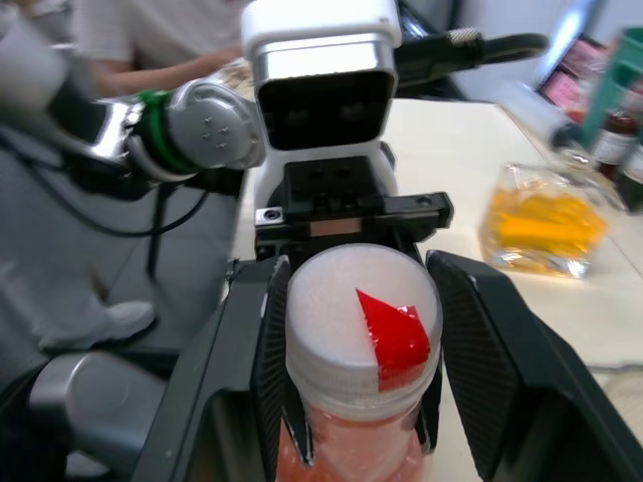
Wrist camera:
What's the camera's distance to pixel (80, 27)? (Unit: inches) around 33.5 in
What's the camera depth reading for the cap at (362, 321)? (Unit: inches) around 3.4 in
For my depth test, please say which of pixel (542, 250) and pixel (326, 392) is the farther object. pixel (542, 250)
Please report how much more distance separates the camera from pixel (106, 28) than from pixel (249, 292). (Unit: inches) around 30.9 in
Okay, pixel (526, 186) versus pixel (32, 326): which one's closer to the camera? pixel (526, 186)
